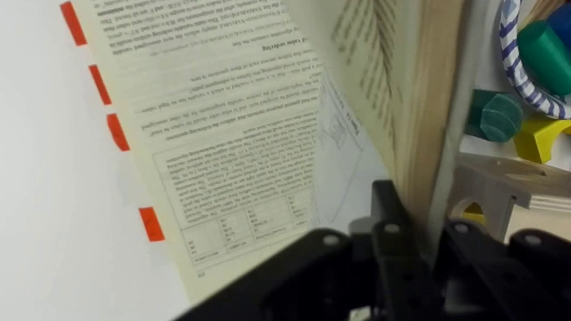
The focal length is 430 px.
Q: Say which is nearer to the lens: the spot at column 518, row 214 or the spot at column 59, row 26.
A: the spot at column 518, row 214
Q: Tell me which of the spot at column 517, row 193 and the spot at column 377, row 218 sits nearer to the lens.
A: the spot at column 377, row 218
Q: Taking the spot at column 492, row 275 as the reference, how far behind it is the spot at column 217, row 60 in depth (m)?
A: around 0.199 metres
Q: From the camera, how far is the spot at column 57, row 274 (m)?
A: around 0.342 metres
